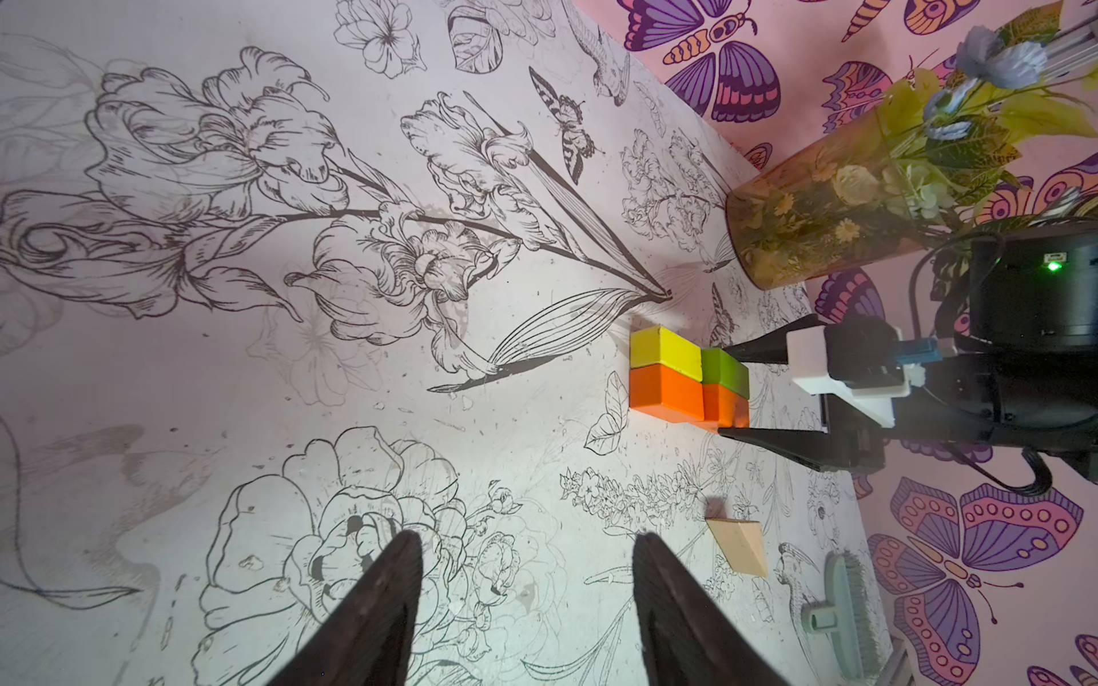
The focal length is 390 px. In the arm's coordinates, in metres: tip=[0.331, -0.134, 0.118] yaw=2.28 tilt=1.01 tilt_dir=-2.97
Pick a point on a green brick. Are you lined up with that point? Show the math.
Green brick: at (726, 373)
Going straight down, the gripper lands at: (382, 523)
Error right in the image ≈ 0.265 m
Error up in the image ≈ 0.099 m
Image right, in the arm's axes = (cos(yaw), sin(yaw)) = (cos(2.28), sin(2.28)) = (-0.651, 0.759)
Image up, in the arm's axes = (-sin(yaw), cos(yaw)) = (-0.759, -0.651)
Move = error right × image right + error up × image up = 0.265 × (-0.651, 0.759) + 0.099 × (-0.759, -0.651) = (-0.248, 0.137) m
Target = tip + move = (0.331, -0.134) + (-0.248, 0.137) = (0.083, 0.003) m
Distance to move = √((-0.248)² + 0.137²) = 0.283 m
Lined up (within 0.02 m)? 0.283 ≥ 0.02, so no
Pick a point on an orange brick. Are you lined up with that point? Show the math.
Orange brick: at (665, 394)
Going straight down, the gripper lands at: (382, 523)
Error right in the image ≈ 0.189 m
Error up in the image ≈ 0.075 m
Image right, in the arm's axes = (cos(yaw), sin(yaw)) = (cos(2.28), sin(2.28)) = (-0.651, 0.759)
Image up, in the arm's axes = (-sin(yaw), cos(yaw)) = (-0.759, -0.651)
Move = error right × image right + error up × image up = 0.189 × (-0.651, 0.759) + 0.075 × (-0.759, -0.651) = (-0.180, 0.095) m
Target = tip + move = (0.331, -0.134) + (-0.180, 0.095) = (0.151, -0.039) m
Distance to move = √((-0.180)² + 0.095²) = 0.204 m
Lined up (within 0.02 m)? 0.204 ≥ 0.02, so no
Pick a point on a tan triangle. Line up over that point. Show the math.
Tan triangle: at (738, 534)
Going straight down, the gripper lands at: (382, 523)
Error right in the image ≈ 0.290 m
Error up in the image ≈ -0.023 m
Image right, in the arm's axes = (cos(yaw), sin(yaw)) = (cos(2.28), sin(2.28)) = (-0.651, 0.759)
Image up, in the arm's axes = (-sin(yaw), cos(yaw)) = (-0.759, -0.651)
Move = error right × image right + error up × image up = 0.290 × (-0.651, 0.759) + (-0.023) × (-0.759, -0.651) = (-0.171, 0.235) m
Target = tip + move = (0.331, -0.134) + (-0.171, 0.235) = (0.160, 0.101) m
Distance to move = √((-0.171)² + 0.235²) = 0.291 m
Lined up already (within 0.02 m)? 0.291 ≥ 0.02, so no
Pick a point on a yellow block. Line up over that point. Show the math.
Yellow block: at (657, 346)
Going straight down, the gripper lands at: (382, 523)
Error right in the image ≈ 0.188 m
Error up in the image ≈ 0.110 m
Image right, in the arm's axes = (cos(yaw), sin(yaw)) = (cos(2.28), sin(2.28)) = (-0.651, 0.759)
Image up, in the arm's axes = (-sin(yaw), cos(yaw)) = (-0.759, -0.651)
Move = error right × image right + error up × image up = 0.188 × (-0.651, 0.759) + 0.110 × (-0.759, -0.651) = (-0.206, 0.071) m
Target = tip + move = (0.331, -0.134) + (-0.206, 0.071) = (0.125, -0.063) m
Distance to move = √((-0.206)² + 0.071²) = 0.218 m
Lined up already (within 0.02 m)? 0.218 ≥ 0.02, so no
